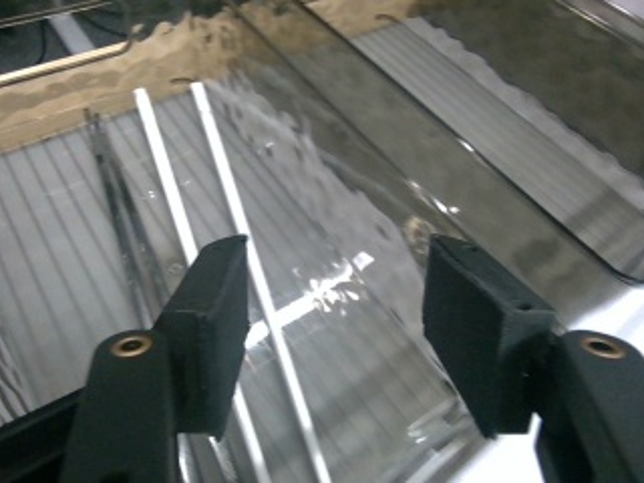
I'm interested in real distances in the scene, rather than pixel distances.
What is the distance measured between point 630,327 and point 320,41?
218 millimetres

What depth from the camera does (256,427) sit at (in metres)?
0.177

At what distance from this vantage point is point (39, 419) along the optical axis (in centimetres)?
5.9

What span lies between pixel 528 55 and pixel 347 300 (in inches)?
8.57

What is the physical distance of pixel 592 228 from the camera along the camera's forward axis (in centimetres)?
27.0

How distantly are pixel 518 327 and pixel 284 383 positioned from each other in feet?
0.442

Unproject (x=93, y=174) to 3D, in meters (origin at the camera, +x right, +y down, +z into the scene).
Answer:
(-0.124, -0.037, 0.229)

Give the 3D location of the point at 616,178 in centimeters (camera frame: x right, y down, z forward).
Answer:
(19.1, -4.1, 29.4)

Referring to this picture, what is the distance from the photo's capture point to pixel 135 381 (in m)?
0.059

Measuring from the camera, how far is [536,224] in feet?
0.546

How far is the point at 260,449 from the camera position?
0.567ft

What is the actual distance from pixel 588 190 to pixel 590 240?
4.1cm

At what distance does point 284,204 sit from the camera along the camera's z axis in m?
0.239

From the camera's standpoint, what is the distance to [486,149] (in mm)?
293

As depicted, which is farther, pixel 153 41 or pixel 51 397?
pixel 153 41

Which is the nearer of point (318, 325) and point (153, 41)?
point (318, 325)

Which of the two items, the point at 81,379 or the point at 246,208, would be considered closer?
the point at 81,379
